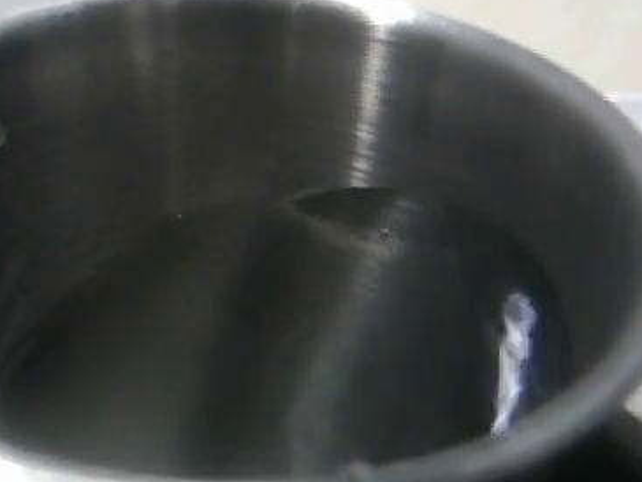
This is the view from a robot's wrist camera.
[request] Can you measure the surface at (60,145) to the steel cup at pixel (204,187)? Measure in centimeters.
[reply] 2.7 centimeters.
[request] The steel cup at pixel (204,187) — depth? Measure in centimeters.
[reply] 14.5 centimeters.
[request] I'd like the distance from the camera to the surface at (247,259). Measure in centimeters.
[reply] 15.0 centimeters.
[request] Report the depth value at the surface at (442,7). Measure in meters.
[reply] 0.619 meters.
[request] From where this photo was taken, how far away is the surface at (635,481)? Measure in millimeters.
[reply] 88 millimeters.
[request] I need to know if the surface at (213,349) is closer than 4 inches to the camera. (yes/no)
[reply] No.
